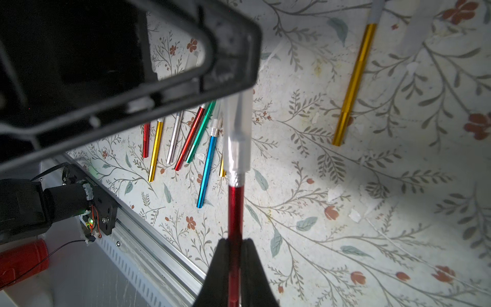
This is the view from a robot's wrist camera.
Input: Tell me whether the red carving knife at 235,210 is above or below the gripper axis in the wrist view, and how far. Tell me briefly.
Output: Moving 3.0 centimeters up aligns it.
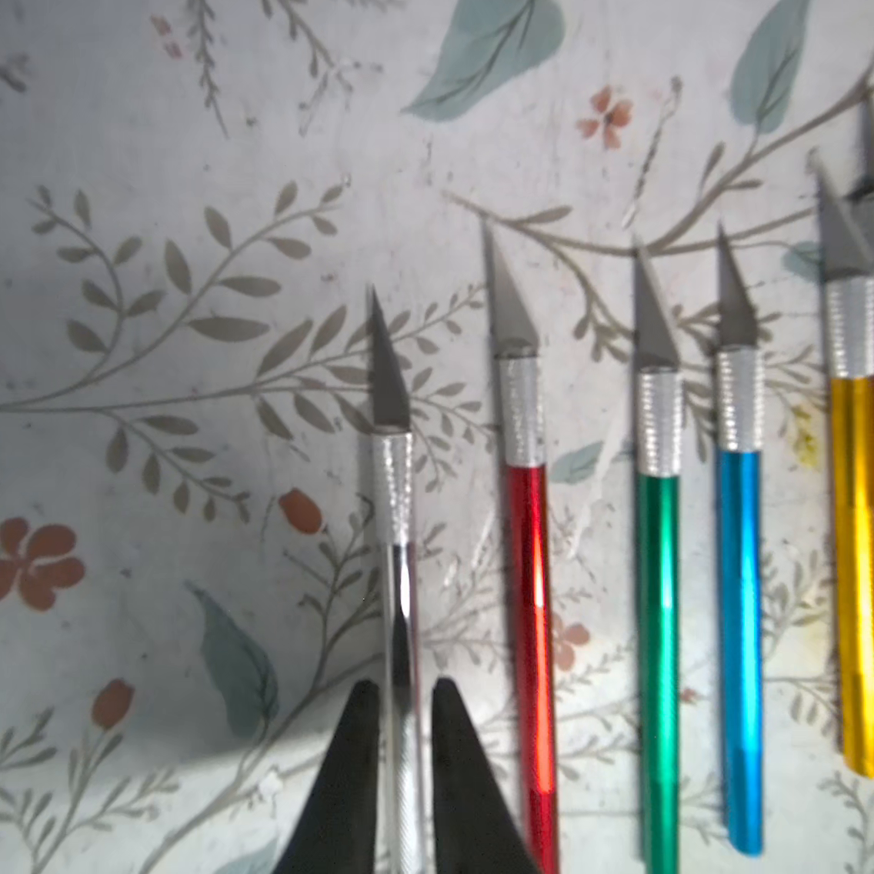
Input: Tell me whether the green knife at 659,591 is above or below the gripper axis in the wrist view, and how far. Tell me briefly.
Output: Moving 0.8 centimeters up aligns it.
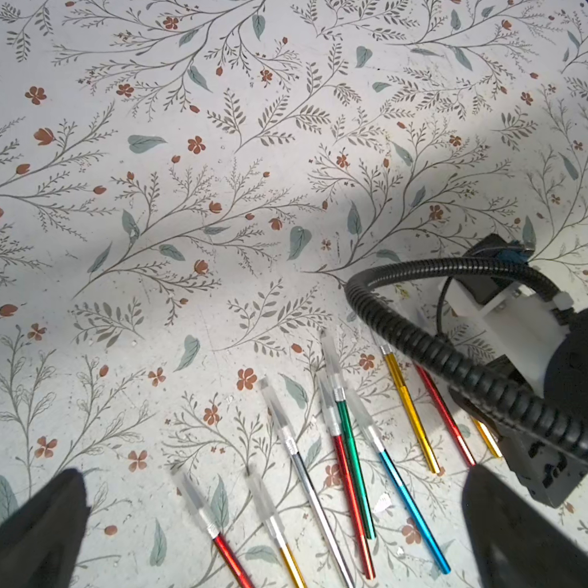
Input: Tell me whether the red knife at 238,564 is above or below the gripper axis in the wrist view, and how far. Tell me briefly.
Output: Moving 19.9 centimeters down aligns it.
